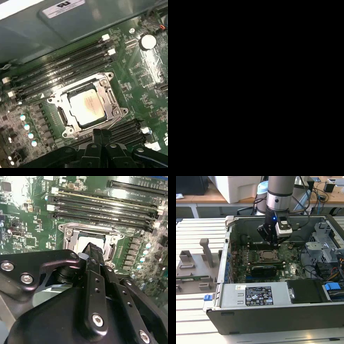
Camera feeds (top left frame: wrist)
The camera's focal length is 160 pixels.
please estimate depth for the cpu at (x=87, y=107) From where the picture was taken, the cpu at (x=87, y=107) is about 21.9 cm away.
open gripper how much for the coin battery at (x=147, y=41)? A gripper closing on the coin battery at (x=147, y=41) needs an opening of about 2.3 cm.
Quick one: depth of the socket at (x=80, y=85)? Measured from the camera, the socket at (x=80, y=85) is 22.4 cm away.
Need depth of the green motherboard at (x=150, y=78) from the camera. From where the picture was taken, the green motherboard at (x=150, y=78) is about 22.3 cm away.
